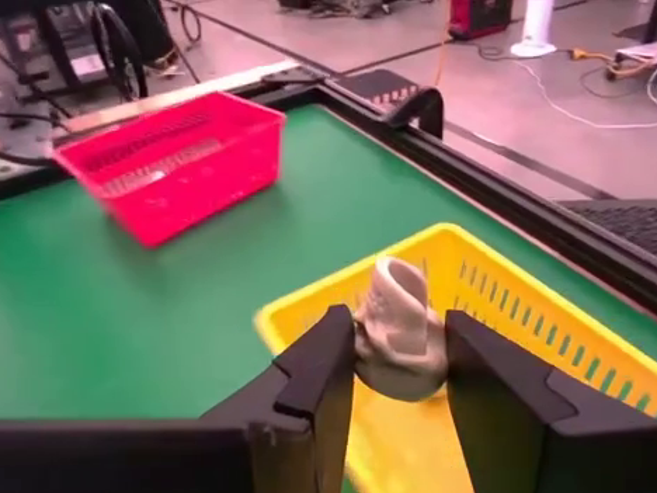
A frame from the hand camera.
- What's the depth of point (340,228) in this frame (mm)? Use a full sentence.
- Seen from the camera, point (340,228) lies at a depth of 347 mm.
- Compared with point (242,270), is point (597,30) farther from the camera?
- Yes
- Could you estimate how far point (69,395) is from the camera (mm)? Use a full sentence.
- Looking through the camera, point (69,395) is about 257 mm away.
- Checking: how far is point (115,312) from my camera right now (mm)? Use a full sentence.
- Point (115,312) lies at roughly 303 mm from the camera.
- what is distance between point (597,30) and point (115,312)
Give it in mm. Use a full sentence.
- The straight-line distance between point (597,30) and point (115,312) is 3970 mm.
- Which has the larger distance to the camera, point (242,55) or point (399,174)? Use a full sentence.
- Of point (242,55) and point (399,174), the camera is farther from point (242,55).
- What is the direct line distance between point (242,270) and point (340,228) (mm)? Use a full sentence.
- As the crow flies, point (242,270) to point (340,228) is 79 mm.
